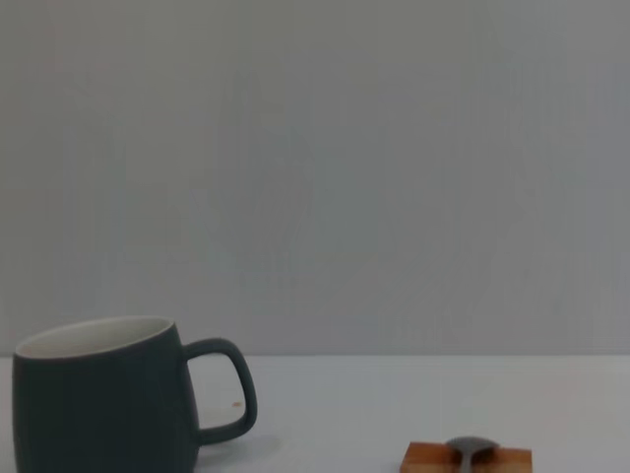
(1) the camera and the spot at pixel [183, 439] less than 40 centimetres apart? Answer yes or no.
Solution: yes
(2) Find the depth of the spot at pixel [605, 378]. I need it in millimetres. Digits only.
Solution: 439
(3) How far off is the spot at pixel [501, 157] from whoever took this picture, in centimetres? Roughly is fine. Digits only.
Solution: 48
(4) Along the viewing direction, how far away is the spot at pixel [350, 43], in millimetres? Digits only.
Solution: 478
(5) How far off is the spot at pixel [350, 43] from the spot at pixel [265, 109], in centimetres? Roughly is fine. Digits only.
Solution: 9
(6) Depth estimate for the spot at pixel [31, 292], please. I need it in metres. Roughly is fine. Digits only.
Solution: 0.59
